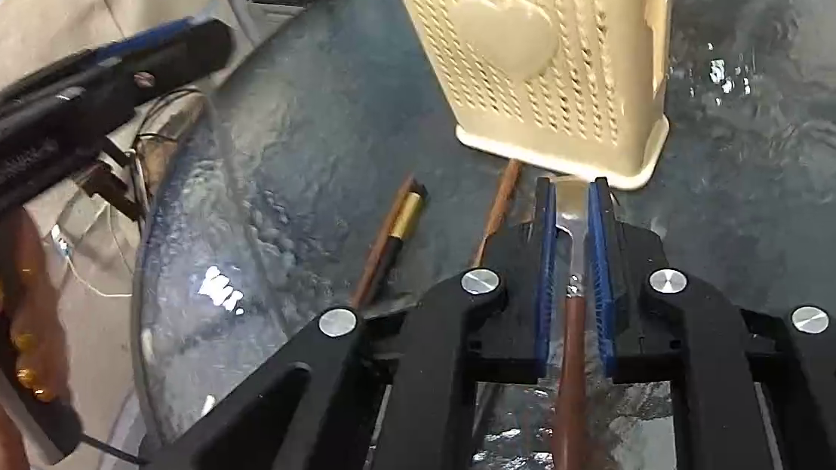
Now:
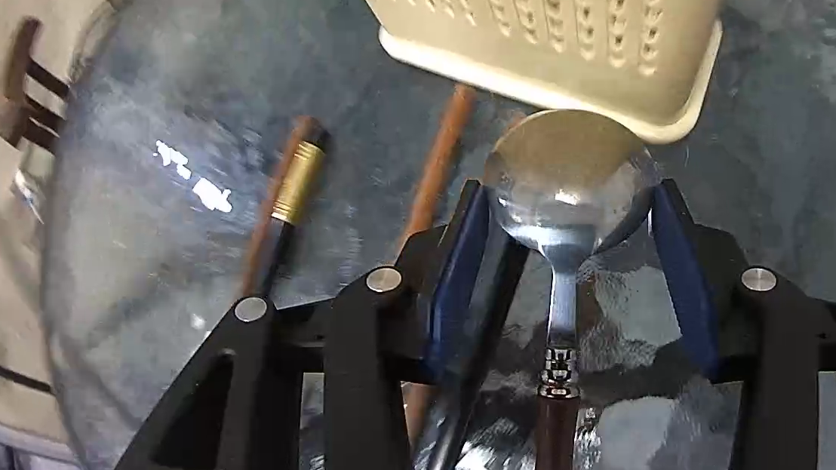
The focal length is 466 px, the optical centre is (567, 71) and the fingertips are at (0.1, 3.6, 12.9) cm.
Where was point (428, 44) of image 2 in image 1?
[489, 136]
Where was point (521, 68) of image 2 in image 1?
[549, 148]
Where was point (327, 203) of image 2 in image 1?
[422, 235]
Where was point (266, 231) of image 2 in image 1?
[385, 245]
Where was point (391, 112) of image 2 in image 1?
[467, 179]
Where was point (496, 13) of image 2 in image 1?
[535, 115]
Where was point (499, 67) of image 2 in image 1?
[536, 148]
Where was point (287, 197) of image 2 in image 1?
[402, 223]
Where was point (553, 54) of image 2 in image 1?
[566, 137]
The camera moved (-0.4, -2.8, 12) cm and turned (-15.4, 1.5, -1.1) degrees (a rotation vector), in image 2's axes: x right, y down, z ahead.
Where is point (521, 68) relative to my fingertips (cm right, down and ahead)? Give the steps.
In image 1: (549, 148)
Lens distortion: small
With the camera's turn undone = (549, 148) rotated by (15.4, -1.5, 1.1) degrees = (537, 21)
Shift in y = 21 − 68 = -47 px
Pixels from centre = 21 − 71 = -50 px
Depth = (focal length × move down − pixels from centre × move ahead) ÷ shift = (466 × (-2.8) − (-50) × 12) ÷ (-47) = (-1304.8 − (-600)) ÷ (-47) = -704.8 ÷ (-47) = 15.0 cm
Right of the camera = (x − centre x) × depth ÷ focal length = (521 − 567) × 15.0 ÷ 466 = -1.5 cm
Down from the camera = (y − centre y) × depth ÷ focal length = (68 − 71) × 15.0 ÷ 466 = -0.1 cm
Offset = (right, down, depth) − fingertips = (-1.5, -0.1, 15.0) − (0.1, 3.6, 12.9) = (-1.6, -3.7, 2.1) cm
Would closing now pinch that exact spot? no
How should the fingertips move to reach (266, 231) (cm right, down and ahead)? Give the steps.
In image 1: (385, 245)
Lens distortion: large, but it mostly cancels out here
With the camera's turn undone = (385, 245) rotated by (15.4, -1.5, 1.1) degrees = (380, 110)
Shift in y = 110 − 231 = -121 px
Pixels from centre = 110 − 71 = 39 px
Depth = (focal length × move down − pixels from centre × move ahead) ÷ shift = (466 × (-2.8) − 39 × 12) ÷ (-121) = (-1304.8 − 468) ÷ (-121) = -1772.8 ÷ (-121) = 14.7 cm
Right of the camera ≈ -11.9 cm
Down from the camera ≈ 6.3 cm
Offset = (right, down, depth) − fingertips = (-11.9, 6.3, 14.7) − (0.1, 3.6, 12.9) = (-12.0, 2.7, 1.8) cm
Would closing now pinch that exact spot? no
